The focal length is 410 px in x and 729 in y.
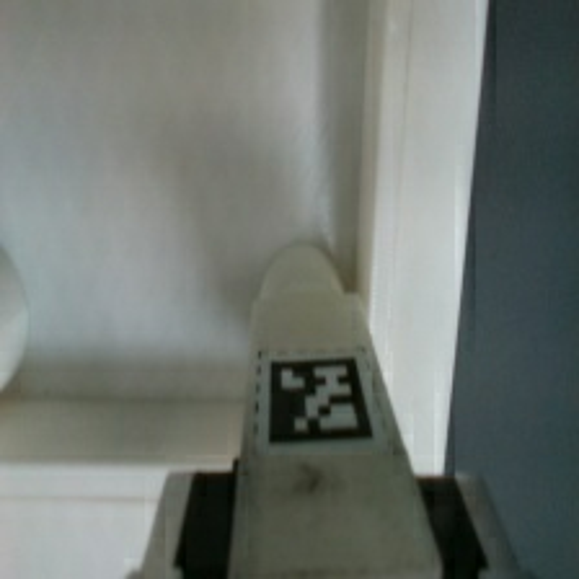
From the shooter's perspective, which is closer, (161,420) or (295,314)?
(295,314)

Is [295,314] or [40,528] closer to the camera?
[295,314]

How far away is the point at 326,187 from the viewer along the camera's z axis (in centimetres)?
14.4

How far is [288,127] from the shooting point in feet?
0.460

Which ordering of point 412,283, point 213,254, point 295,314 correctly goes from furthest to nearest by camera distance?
point 213,254 → point 412,283 → point 295,314

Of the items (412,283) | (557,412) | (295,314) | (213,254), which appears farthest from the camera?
(557,412)

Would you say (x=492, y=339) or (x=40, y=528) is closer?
(x=40, y=528)

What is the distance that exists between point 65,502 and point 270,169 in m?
0.092

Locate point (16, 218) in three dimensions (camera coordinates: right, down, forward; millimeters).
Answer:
(-95, -13, 141)

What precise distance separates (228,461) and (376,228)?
64 mm

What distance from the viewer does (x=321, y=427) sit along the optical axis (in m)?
0.076

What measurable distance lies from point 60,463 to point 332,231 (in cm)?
10.1

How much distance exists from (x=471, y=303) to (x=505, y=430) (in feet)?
0.119

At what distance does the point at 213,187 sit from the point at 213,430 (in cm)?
4.9

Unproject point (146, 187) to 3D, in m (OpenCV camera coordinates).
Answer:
(-0.051, -0.019, 0.141)

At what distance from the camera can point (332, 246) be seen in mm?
148

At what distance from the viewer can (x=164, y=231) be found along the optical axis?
144 millimetres

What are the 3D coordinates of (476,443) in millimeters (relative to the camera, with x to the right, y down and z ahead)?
(75, 37, 168)

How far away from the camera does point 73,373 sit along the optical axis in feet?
0.498

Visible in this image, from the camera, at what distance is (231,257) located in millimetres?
147

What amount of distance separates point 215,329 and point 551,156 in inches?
5.03

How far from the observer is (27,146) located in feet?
0.449

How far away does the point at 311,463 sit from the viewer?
0.232 ft
